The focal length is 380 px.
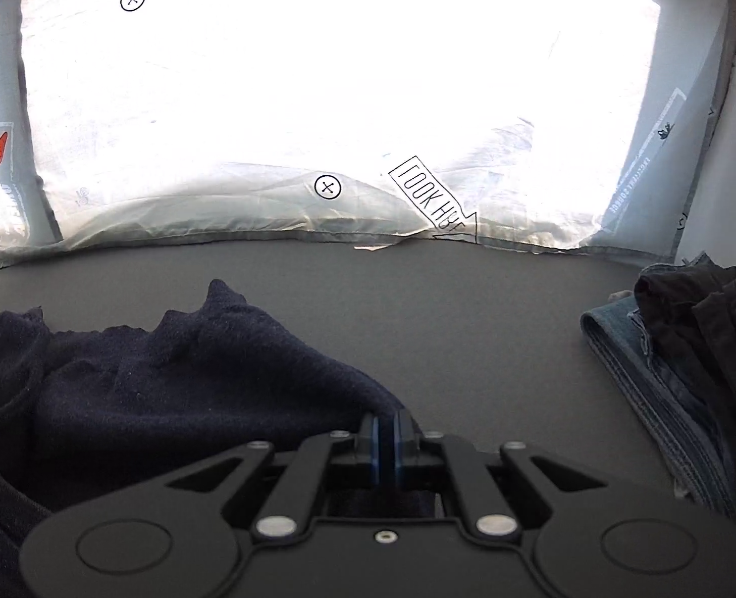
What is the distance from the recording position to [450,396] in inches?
10.45

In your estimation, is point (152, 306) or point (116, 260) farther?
point (116, 260)

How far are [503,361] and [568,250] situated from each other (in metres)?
0.24

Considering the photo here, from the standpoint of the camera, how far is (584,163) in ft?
1.24

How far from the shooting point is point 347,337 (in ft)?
1.00

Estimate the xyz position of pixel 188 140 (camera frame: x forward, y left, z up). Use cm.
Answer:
(34.7, 19.4, 17.2)

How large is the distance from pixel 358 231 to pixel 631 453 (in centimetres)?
34.8

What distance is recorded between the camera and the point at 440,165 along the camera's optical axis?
0.40 metres

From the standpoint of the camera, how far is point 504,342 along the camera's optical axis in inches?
12.31

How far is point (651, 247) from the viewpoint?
436 millimetres

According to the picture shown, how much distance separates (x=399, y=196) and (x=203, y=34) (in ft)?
0.92

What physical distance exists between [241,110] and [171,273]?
183 mm

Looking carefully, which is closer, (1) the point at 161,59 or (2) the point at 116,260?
(1) the point at 161,59

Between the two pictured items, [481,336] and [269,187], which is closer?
[481,336]

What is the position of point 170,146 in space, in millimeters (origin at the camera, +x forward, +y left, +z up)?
(346, 217, 169)

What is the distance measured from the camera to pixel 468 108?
355mm

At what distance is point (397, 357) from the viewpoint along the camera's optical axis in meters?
0.29

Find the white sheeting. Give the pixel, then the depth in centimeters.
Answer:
(331, 101), 34.5 centimeters
